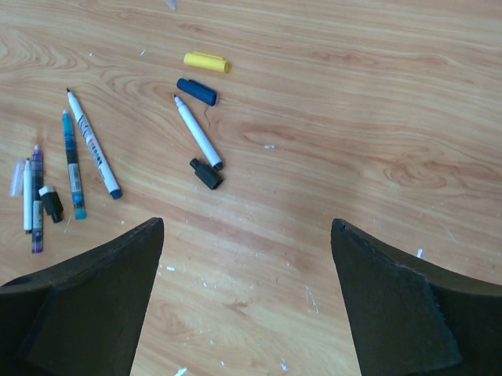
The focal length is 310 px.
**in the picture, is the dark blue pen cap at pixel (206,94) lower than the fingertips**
No

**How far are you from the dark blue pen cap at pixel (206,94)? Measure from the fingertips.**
17 cm

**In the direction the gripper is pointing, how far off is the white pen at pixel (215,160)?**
11 cm

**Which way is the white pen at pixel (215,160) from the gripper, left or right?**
Left

